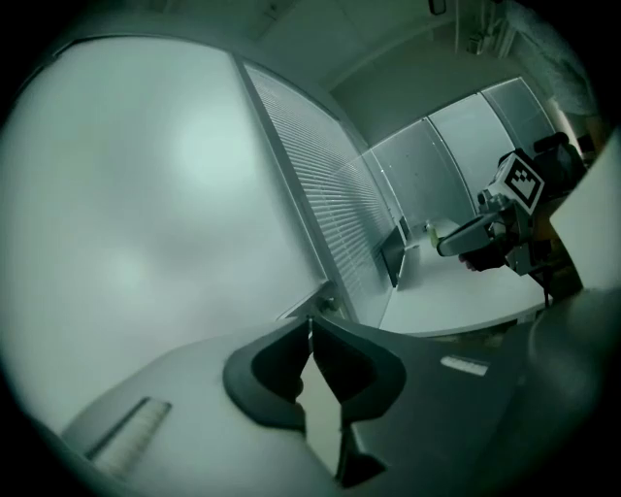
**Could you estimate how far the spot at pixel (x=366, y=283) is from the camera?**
roughly 1.8 feet

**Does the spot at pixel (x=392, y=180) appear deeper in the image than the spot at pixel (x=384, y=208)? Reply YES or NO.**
YES

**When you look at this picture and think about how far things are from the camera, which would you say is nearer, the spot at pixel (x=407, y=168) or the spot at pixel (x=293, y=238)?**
the spot at pixel (x=293, y=238)

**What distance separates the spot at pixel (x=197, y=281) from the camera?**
roughly 0.6 feet

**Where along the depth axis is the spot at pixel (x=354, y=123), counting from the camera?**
roughly 7.2 feet

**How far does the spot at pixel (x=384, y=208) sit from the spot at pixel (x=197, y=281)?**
roughly 4.7 feet

